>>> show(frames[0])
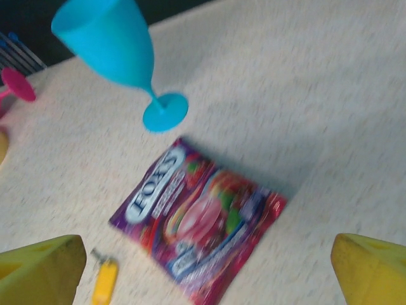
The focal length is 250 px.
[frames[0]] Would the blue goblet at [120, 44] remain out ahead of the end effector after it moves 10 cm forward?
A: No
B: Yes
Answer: B
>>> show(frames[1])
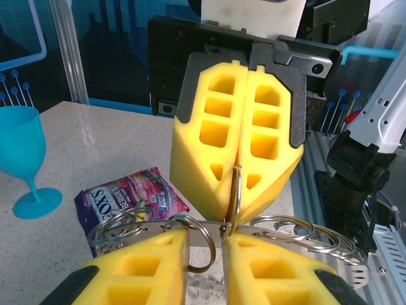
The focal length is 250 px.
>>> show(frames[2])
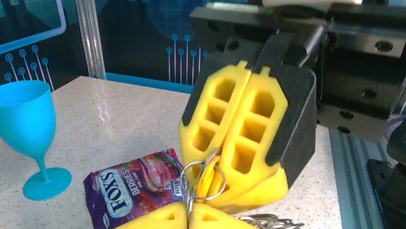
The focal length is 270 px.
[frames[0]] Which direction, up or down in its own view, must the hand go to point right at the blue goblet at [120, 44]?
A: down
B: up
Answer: B
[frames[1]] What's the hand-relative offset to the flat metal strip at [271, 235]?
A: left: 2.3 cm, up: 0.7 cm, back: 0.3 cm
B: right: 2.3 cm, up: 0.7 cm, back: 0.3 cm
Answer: B
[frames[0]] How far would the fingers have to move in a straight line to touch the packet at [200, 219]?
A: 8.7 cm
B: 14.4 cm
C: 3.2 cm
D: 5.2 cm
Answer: B
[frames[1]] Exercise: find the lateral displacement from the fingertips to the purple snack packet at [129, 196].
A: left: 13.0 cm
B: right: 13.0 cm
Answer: A
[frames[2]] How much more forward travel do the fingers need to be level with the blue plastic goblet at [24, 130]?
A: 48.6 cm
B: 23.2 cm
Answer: B
